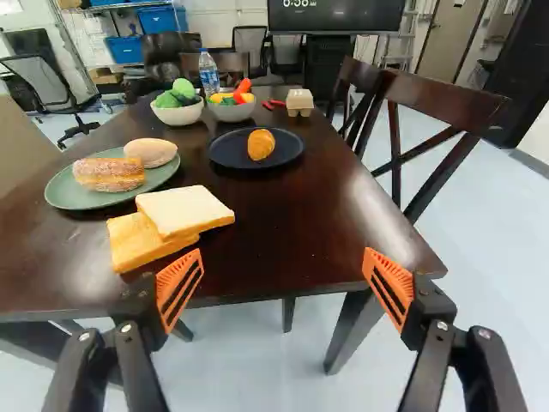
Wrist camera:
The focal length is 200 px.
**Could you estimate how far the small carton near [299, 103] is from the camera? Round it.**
28 inches

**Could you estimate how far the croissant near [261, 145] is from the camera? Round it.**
19 inches

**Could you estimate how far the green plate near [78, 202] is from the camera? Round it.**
15 inches

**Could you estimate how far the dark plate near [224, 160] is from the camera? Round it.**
19 inches

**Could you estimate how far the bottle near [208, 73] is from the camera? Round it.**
25 inches

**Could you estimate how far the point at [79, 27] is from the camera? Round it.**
94 inches

